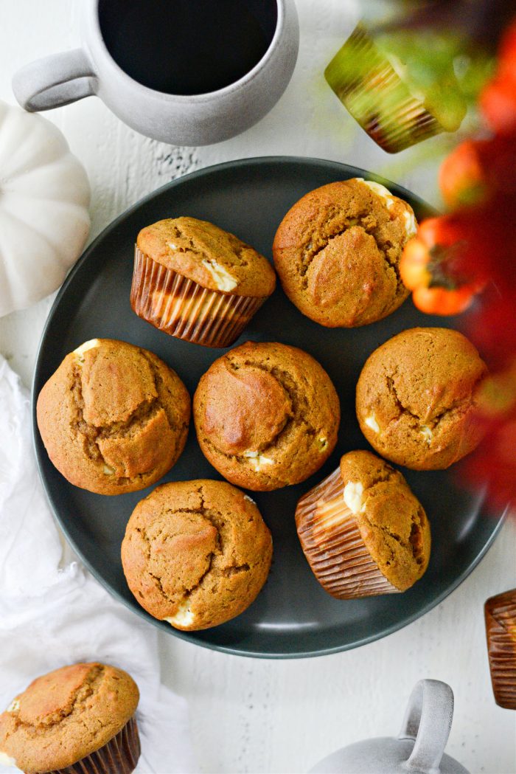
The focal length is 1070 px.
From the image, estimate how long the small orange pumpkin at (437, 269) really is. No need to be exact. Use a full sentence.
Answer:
Judging from the image, the small orange pumpkin at (437, 269) is about 40 millimeters long.
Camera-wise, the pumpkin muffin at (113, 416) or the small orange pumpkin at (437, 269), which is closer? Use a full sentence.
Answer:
Checking the pumpkin muffin at (113, 416) against the small orange pumpkin at (437, 269), the one with less depth is the small orange pumpkin.
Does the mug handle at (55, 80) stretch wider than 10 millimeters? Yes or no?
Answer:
Yes.
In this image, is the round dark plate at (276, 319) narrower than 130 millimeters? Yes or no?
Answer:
No.
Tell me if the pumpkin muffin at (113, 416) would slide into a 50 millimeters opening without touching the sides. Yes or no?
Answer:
No.
